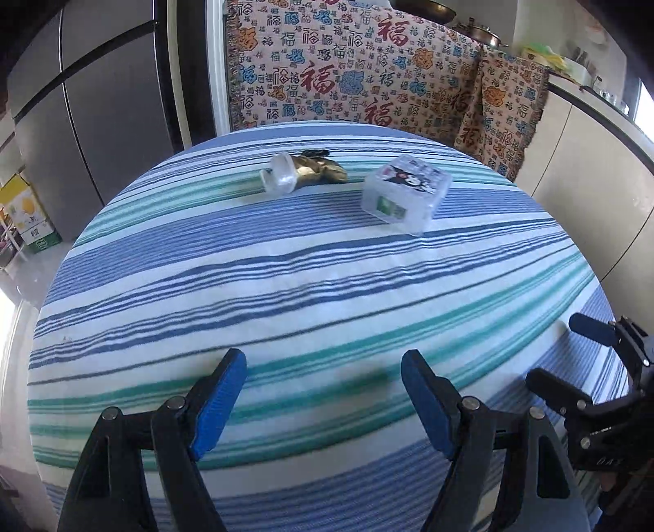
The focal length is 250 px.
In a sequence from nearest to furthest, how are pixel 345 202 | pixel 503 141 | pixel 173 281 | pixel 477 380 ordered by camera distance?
pixel 477 380
pixel 173 281
pixel 345 202
pixel 503 141

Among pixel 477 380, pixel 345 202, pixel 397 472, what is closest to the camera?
pixel 397 472

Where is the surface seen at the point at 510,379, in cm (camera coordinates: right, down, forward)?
(11.7, 6.1, 11.5)

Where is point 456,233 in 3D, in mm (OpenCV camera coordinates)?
(117, -41, 193)

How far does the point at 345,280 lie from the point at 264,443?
103mm

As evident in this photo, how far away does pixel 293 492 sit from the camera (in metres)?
0.08

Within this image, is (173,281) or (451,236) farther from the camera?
(451,236)

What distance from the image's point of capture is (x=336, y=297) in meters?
0.14

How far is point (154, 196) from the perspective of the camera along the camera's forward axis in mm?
202

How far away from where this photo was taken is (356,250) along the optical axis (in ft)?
0.55

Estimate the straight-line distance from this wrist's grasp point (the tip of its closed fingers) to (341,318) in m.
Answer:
0.02

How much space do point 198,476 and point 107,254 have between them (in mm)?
201

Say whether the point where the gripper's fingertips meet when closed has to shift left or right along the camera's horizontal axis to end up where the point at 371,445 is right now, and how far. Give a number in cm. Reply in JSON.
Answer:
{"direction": "right", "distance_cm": 2.3}

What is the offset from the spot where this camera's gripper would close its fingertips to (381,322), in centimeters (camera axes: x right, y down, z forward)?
(3.4, -1.2, 0.7)

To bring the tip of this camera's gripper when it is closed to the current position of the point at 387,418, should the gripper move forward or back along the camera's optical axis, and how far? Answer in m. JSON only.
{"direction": "back", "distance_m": 0.026}

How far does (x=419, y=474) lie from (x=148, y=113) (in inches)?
39.31

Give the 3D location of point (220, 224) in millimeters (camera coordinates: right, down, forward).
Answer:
(-78, -43, 178)

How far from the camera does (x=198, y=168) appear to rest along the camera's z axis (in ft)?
0.77

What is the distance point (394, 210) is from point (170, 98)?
2.719 ft

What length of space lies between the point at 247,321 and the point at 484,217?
0.24m

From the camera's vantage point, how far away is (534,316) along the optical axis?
0.477ft

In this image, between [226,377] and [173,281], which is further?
[173,281]

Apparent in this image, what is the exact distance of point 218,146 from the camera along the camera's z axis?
0.27 metres

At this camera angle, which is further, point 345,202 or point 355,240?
point 345,202

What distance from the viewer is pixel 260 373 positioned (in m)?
0.12

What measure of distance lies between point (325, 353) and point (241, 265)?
7.7 cm

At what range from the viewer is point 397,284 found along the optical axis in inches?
6.06
